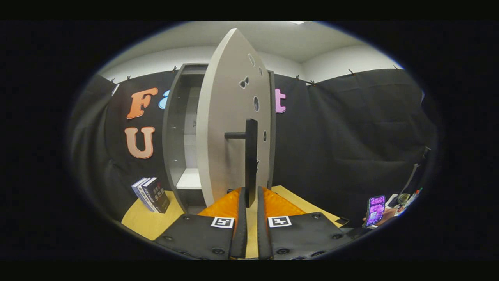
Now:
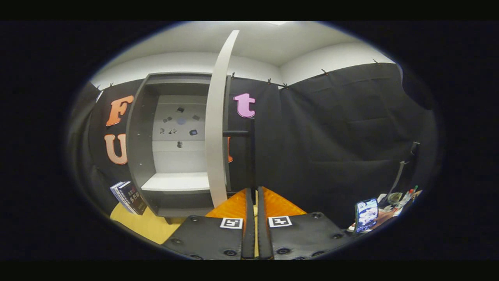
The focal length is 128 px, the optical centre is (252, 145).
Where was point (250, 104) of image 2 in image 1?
[281, 99]
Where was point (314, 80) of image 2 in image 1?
[342, 79]
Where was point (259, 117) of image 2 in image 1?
[289, 113]
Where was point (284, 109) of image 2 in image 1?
[313, 106]
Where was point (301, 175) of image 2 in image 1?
[326, 172]
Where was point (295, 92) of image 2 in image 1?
[323, 90]
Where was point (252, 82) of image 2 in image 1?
[281, 78]
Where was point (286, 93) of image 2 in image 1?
[314, 90]
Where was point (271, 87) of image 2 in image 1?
[299, 83]
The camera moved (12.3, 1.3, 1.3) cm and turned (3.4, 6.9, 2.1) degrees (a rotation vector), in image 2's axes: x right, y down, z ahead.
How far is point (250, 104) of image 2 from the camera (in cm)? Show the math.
In image 1: (281, 99)
Lens distortion: too large to triangulate
Depth by eye ≈ 100.2 cm
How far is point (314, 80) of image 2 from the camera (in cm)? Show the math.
In image 1: (342, 79)
Lens distortion: too large to triangulate
Depth by eye ≈ 86.3 cm
